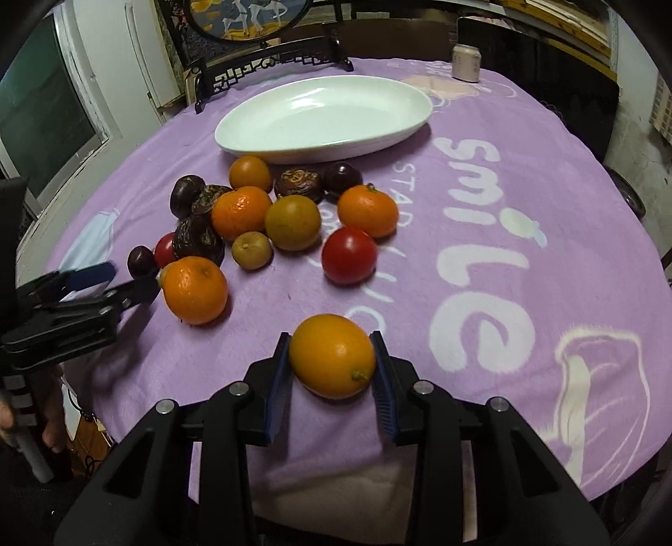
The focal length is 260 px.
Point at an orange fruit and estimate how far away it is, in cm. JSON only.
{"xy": [332, 356], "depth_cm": 9.5}
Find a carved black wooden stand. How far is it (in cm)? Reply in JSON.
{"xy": [269, 59], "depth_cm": 46.5}
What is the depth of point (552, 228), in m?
0.149
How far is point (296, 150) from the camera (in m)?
0.186
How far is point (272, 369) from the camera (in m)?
0.091
